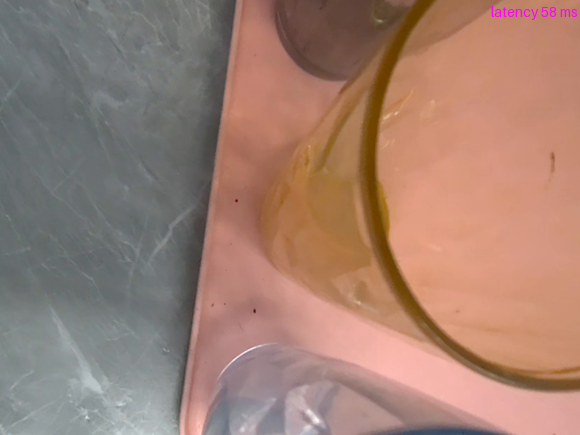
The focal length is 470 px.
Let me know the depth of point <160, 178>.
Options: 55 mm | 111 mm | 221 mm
221 mm
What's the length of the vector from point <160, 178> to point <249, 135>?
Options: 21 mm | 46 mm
46 mm
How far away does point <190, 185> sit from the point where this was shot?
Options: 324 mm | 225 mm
225 mm
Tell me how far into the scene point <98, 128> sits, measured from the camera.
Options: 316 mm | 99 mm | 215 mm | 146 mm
215 mm
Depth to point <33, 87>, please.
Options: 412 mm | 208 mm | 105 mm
208 mm
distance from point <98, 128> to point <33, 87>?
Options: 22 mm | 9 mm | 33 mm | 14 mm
33 mm
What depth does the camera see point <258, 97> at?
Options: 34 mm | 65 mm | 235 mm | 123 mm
235 mm
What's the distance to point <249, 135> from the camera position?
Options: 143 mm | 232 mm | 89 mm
232 mm
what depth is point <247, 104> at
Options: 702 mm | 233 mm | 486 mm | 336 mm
233 mm
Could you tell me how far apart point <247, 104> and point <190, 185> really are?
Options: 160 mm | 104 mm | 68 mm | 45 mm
45 mm
